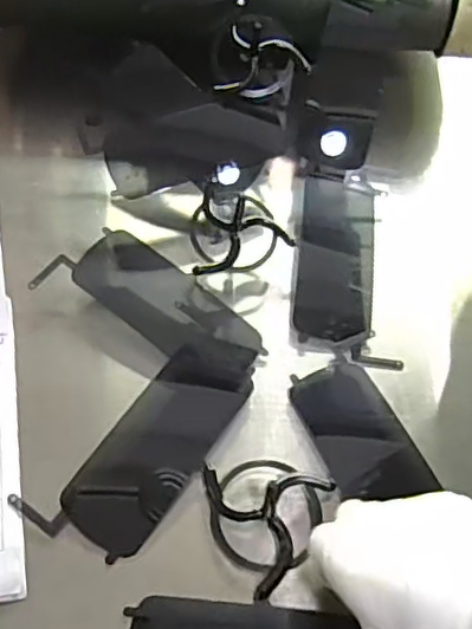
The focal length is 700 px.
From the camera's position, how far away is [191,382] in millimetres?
528

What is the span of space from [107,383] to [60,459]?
6.1 centimetres

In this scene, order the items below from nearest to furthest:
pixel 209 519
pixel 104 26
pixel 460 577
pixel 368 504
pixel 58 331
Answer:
pixel 460 577 < pixel 368 504 < pixel 209 519 < pixel 58 331 < pixel 104 26

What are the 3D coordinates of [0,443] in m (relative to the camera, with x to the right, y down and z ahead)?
(-0.154, 0.085, 0.456)

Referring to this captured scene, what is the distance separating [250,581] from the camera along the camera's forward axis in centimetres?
43.2

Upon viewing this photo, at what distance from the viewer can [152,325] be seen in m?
0.517

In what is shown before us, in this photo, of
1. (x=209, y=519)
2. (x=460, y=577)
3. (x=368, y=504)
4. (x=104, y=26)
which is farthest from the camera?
(x=104, y=26)

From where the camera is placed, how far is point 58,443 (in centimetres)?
46.2

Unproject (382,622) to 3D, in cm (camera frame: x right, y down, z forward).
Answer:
(6.8, 14.4, 34.0)

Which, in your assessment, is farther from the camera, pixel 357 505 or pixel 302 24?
pixel 302 24

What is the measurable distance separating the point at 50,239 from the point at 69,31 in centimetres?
19.2

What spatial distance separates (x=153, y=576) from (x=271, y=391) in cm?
14.8

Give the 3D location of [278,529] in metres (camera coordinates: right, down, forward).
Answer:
(0.026, 0.130, 0.436)

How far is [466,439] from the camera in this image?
0.490 meters

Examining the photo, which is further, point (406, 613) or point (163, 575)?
point (163, 575)

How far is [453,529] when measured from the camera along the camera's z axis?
344mm

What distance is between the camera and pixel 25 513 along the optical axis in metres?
0.435

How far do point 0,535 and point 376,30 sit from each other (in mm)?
495

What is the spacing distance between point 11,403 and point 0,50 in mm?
375

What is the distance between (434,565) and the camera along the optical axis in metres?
0.325

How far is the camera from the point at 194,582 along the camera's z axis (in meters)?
0.425

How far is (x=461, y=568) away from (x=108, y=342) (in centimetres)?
28.1
